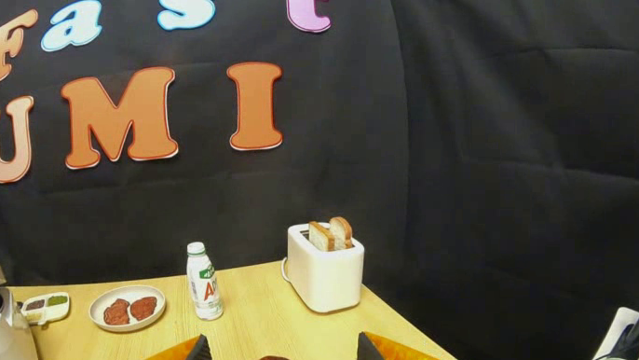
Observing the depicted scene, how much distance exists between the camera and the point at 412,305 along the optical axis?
3.262 ft

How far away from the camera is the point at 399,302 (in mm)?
1063

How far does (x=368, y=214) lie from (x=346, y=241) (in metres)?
0.46

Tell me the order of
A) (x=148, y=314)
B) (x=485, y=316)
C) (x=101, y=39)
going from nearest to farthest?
(x=148, y=314)
(x=101, y=39)
(x=485, y=316)

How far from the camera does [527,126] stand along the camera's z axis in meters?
0.66

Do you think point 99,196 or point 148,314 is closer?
point 148,314

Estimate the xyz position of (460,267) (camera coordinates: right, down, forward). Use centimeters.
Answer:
(45.6, 29.6, 84.3)

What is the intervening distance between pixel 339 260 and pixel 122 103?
0.74 metres

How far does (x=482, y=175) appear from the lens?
0.80 m

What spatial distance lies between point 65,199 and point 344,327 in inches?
34.19

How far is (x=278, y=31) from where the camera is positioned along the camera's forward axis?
83.1 cm

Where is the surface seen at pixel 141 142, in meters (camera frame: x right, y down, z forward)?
(-0.495, -0.132, 0.736)

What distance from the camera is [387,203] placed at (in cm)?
106.3

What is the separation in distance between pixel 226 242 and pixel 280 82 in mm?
583

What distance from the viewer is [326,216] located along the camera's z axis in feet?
3.29

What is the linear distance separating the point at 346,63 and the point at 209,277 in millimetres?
825

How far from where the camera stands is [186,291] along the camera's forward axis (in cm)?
68.9

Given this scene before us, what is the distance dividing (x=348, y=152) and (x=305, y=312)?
58.9 centimetres

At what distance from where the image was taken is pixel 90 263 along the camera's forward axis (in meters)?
0.71

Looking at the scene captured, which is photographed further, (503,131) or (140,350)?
(503,131)

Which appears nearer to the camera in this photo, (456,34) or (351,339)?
(351,339)

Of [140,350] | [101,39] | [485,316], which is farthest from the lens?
[485,316]

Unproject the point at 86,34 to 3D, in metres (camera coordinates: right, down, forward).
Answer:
(-0.673, -0.534, 0.599)
